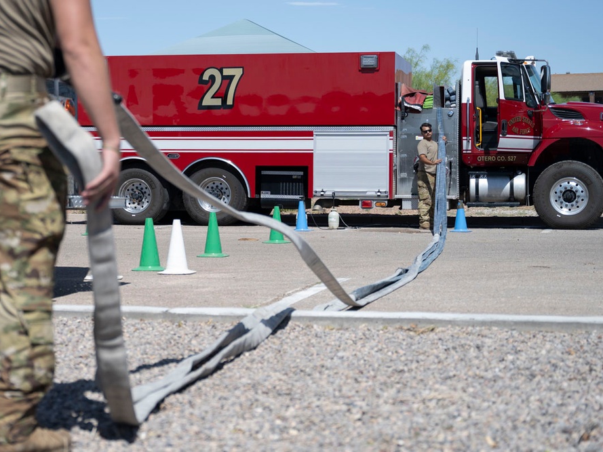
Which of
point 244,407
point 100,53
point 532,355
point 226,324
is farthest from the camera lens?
point 226,324

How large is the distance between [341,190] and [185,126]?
11.1ft

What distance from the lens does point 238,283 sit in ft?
25.4

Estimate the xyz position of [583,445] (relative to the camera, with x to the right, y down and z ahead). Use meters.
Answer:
(1.07, 0.83, 3.08)

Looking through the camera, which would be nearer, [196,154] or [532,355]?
[532,355]

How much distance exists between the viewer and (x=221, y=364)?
4.24 m

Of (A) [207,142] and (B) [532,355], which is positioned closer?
(B) [532,355]

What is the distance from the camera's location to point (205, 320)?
533 cm

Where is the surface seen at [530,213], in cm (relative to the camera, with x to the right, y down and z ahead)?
(546, -31, 1941)

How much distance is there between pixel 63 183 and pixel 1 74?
1.36ft

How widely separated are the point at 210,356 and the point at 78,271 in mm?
5022

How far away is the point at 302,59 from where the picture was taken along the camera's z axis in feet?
51.6

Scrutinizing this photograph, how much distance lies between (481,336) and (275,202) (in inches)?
452

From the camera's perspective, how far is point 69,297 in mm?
6785

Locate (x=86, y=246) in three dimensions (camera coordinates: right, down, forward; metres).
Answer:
(-3.12, 0.30, 11.85)

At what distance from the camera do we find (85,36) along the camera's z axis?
267cm

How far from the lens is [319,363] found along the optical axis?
427 centimetres

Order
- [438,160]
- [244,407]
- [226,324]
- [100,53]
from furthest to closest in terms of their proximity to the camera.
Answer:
[438,160]
[226,324]
[244,407]
[100,53]

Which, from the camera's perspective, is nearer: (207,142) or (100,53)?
(100,53)

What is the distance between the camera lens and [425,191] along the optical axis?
15.0 meters

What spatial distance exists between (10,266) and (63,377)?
1.47m

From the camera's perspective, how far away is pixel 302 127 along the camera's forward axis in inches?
619

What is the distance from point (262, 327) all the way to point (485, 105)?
11.7 m
